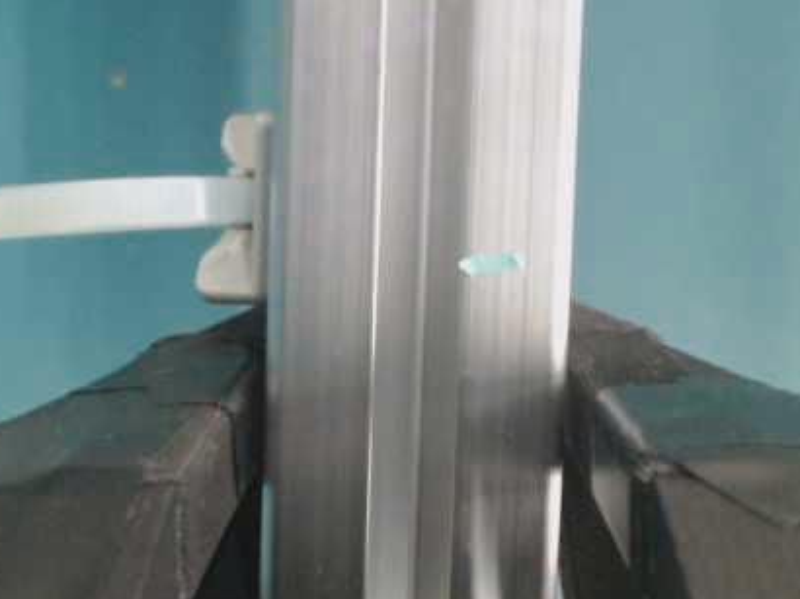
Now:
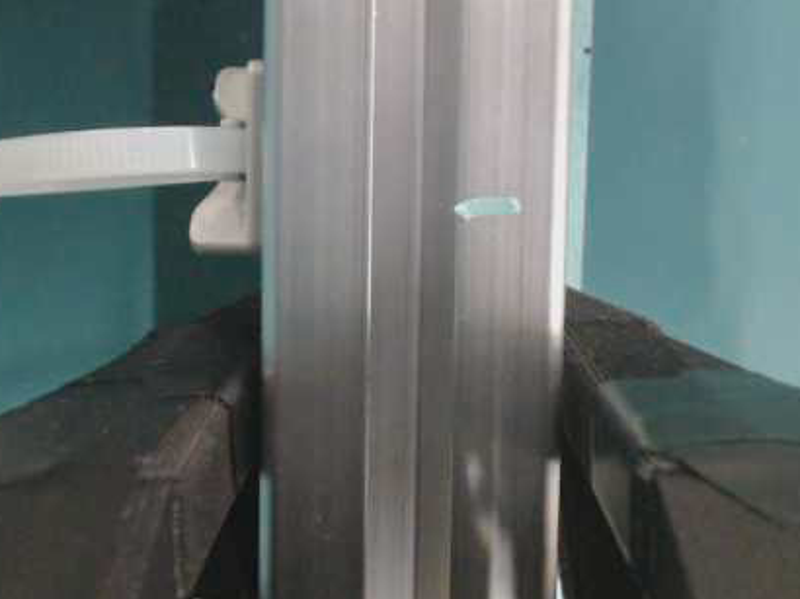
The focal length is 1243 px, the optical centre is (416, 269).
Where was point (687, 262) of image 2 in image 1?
[603, 238]
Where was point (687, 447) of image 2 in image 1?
on the gripper
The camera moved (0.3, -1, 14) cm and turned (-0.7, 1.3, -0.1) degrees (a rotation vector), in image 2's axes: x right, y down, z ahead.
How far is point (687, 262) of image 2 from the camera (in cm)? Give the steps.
Match in image 1: (603, 238)
Lens distortion: small
Corrected for the turn = (603, 238) rotated by (0.7, -1.3, 0.1) degrees = (574, 223)
Parallax in x = 574 - 687 = -113 px
Pixels from centre = 574 - 416 = 158 px
Depth = (focal length · move right - pixels from centre · move ahead) / parallax = (1243 · 0.3 - 158 · 14) / (-113) = (372.9 - 2212) / (-113) = -1839.1 / (-113) = 16.3 cm
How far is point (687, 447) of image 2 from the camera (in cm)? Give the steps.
Match in image 1: it moves with the camera, so can't triangulate
Depth by eye ≈ 8.6 cm
